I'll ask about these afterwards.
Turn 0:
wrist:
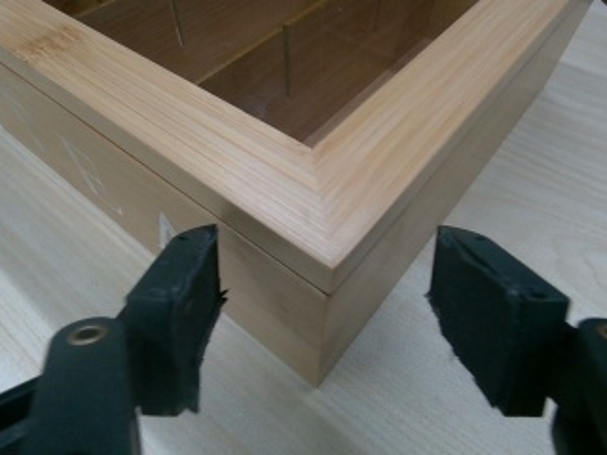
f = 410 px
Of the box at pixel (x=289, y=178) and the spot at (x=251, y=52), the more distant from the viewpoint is the spot at (x=251, y=52).
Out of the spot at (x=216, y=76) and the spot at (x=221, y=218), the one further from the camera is the spot at (x=216, y=76).
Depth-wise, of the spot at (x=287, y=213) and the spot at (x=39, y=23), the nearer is the spot at (x=287, y=213).
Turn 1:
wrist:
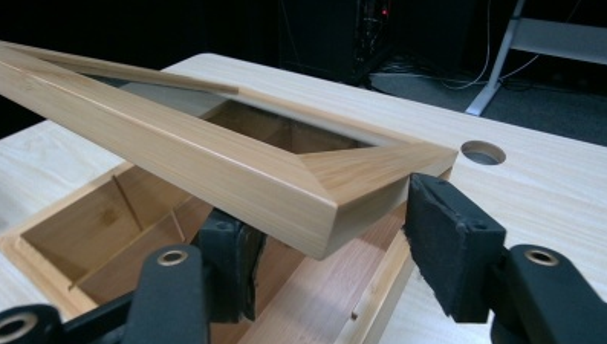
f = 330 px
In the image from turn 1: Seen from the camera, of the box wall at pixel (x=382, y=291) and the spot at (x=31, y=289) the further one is the spot at (x=31, y=289).
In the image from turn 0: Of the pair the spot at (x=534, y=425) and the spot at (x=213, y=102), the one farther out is the spot at (x=534, y=425).
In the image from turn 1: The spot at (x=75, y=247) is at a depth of 9.8 inches.
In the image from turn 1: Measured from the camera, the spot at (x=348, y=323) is 6.5 inches away.
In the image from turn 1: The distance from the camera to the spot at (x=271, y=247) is 8.8 inches.
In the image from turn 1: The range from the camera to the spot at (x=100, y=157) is 15.9 inches.
